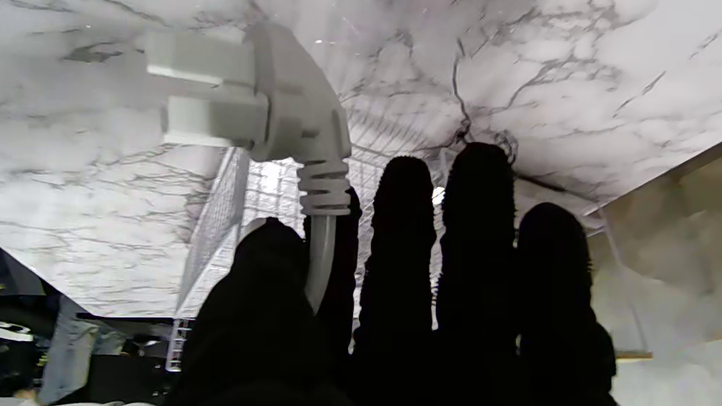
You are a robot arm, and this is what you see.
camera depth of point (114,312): 86.1 centimeters
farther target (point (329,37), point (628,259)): point (628,259)
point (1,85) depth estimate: 27.1 centimeters
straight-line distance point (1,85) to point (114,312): 72.8 centimeters
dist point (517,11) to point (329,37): 11.3 centimeters
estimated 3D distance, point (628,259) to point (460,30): 59.1 centimeters
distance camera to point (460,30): 23.8 centimeters
